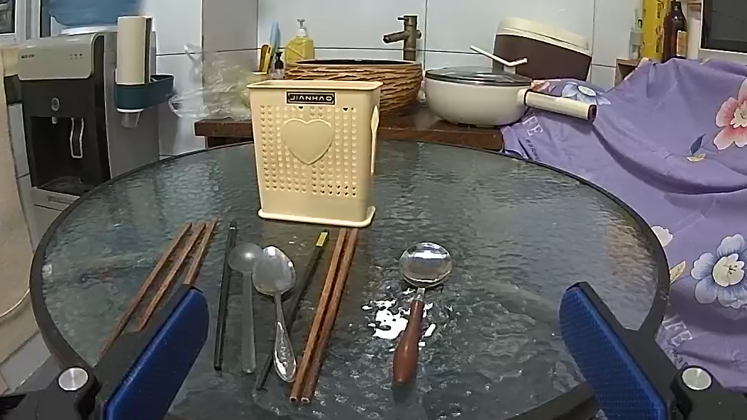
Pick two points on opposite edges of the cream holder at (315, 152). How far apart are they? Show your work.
Physical size ≈ 13.5 cm
Opposite edges: (255, 150), (374, 154)
Apparent size = √((374 - 255)² + (154 - 150)²) = 119 px
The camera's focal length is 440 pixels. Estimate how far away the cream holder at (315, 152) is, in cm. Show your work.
Distance from the camera = focal length × physical size / apparent size = 440 × 13.5 / 119 = 49.9 cm
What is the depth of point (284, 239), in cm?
45.5
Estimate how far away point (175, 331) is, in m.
0.089
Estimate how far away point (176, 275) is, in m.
0.360
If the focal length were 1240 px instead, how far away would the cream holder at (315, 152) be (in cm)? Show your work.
Distance from the camera = focal length × physical size / apparent size = 1240 × 13.5 / 119 = 140.7 cm
